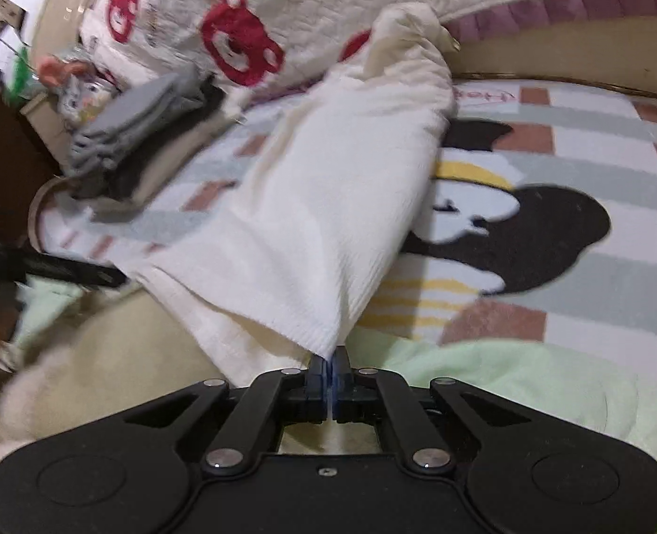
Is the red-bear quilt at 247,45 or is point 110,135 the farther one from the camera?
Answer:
the red-bear quilt at 247,45
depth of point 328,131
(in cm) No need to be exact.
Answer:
~43 cm
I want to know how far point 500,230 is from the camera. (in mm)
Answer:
~251 mm
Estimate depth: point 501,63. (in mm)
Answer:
~442 mm
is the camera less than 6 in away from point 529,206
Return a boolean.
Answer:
false
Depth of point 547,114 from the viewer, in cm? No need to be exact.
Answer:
~35 cm
